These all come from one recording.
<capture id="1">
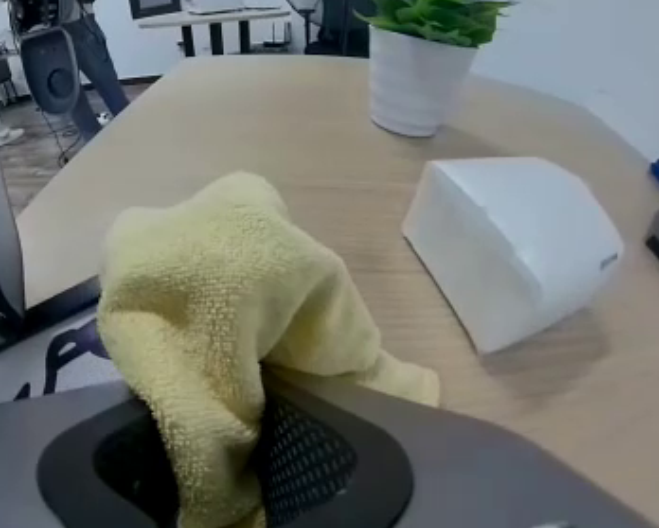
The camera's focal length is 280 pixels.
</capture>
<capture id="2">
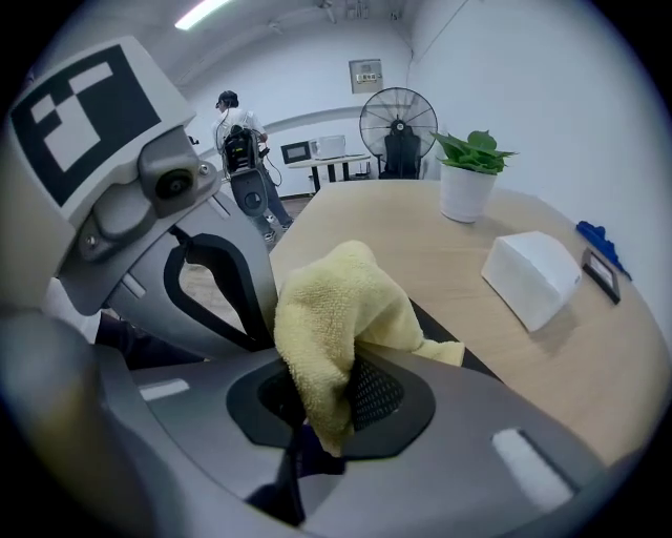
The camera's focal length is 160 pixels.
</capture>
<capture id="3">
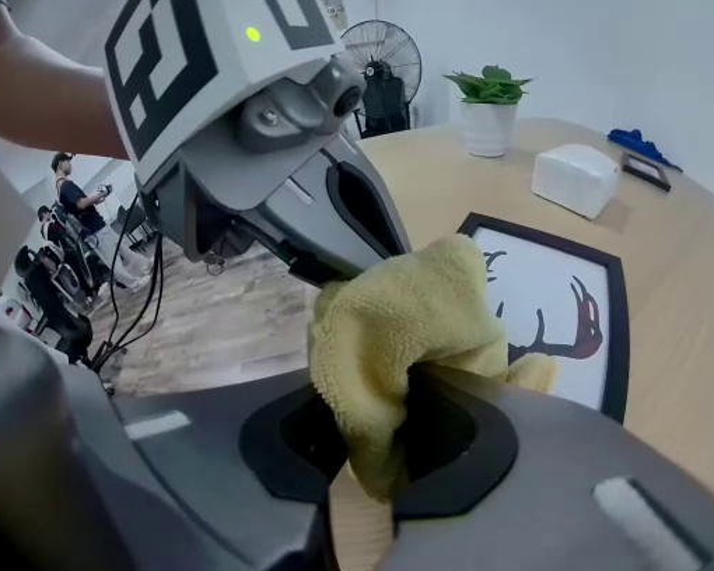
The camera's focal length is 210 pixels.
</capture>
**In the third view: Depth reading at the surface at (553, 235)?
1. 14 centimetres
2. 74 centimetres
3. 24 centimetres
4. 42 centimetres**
1

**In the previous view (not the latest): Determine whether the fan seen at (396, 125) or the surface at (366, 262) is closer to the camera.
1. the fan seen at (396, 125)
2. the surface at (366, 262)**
2

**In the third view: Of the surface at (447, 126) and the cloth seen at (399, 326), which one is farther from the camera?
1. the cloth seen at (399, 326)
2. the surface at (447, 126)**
2

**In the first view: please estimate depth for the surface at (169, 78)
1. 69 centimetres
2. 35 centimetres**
2

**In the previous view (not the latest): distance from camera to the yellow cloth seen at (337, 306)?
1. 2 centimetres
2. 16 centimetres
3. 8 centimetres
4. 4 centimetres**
3

